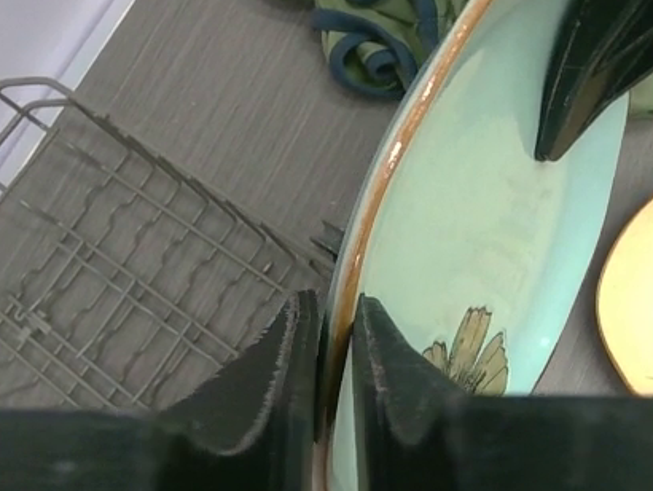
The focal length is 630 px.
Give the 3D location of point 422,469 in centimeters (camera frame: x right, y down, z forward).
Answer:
(0.7, 1.5, 4.3)

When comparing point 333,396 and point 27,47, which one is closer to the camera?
point 333,396

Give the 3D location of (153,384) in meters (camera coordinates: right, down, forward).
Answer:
(-0.127, 0.103, 0.467)

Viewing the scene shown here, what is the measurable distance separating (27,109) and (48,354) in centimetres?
19.0

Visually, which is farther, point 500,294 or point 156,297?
point 156,297

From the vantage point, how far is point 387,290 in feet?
0.567

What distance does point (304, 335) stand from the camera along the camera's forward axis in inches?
4.59

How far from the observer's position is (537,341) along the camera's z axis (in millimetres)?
268

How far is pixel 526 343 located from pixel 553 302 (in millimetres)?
23

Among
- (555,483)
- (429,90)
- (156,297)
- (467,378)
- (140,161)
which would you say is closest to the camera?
(555,483)

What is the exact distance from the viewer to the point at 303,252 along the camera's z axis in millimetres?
471

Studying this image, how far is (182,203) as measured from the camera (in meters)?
0.507

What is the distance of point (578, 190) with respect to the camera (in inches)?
10.12

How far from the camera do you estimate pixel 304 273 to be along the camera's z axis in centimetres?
47.1

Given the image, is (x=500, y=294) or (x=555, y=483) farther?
(x=500, y=294)

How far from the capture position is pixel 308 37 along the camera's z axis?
1.731 ft

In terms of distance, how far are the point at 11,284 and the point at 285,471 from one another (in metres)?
0.502

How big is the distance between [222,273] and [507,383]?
0.274 m

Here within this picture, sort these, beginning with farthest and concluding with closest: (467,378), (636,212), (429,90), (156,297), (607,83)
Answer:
(156,297)
(636,212)
(467,378)
(607,83)
(429,90)

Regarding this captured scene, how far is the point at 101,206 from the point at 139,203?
3.3 cm

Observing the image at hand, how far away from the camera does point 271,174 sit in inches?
19.63

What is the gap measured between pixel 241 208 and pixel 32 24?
0.251 meters

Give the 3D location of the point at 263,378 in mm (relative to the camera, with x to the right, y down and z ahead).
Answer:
(-9, 20, 93)
